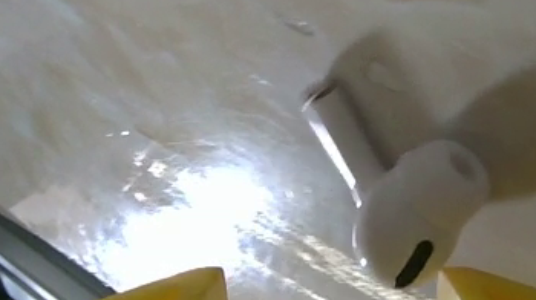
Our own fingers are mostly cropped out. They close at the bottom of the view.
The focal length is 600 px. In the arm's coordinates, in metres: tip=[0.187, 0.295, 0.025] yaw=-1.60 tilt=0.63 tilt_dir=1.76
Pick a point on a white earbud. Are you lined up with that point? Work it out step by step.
White earbud: at (403, 202)
Spot straight below the gripper: (386, 230)
Error right in the picture: about 0.007 m
Error up in the picture: about 0.021 m
Picture right, in the arm's axes = (cos(yaw), sin(yaw)) = (cos(-1.60), sin(-1.60)) = (-0.029, -1.000)
Picture up, in the arm's axes = (-sin(yaw), cos(yaw)) = (1.000, -0.029)
Move = error right * picture right + error up * picture up = 0.007 * (-0.029, -1.000) + 0.021 * (1.000, -0.029) = (0.021, -0.008) m
Goal = tip + move = (0.187, 0.295) + (0.021, -0.008) = (0.208, 0.287) m
Length of the move = sqrt(0.021^2 + (-0.008)^2) = 0.022 m
Lined up (within 0.02 m)? 0.022 >= 0.02, so no
